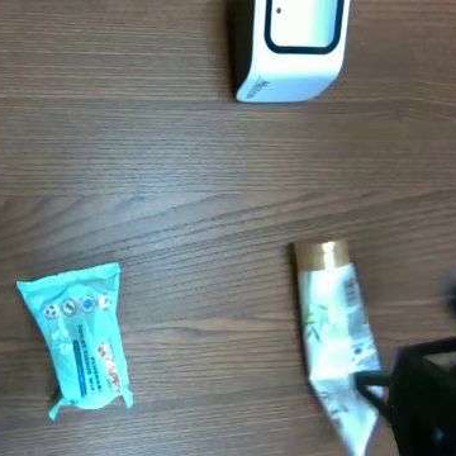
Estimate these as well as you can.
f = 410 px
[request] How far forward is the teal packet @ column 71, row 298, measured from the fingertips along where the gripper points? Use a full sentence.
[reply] The remaining forward travel before the fingers are even with the teal packet is 9 in.
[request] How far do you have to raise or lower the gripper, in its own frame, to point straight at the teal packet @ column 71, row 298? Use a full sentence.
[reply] For the arm to point straight at the teal packet @ column 71, row 298, its up/down shift in gripper coordinates is 5 in down.
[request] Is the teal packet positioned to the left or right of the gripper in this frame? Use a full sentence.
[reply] Aligning the TCP with the teal packet requires a shift to the left.
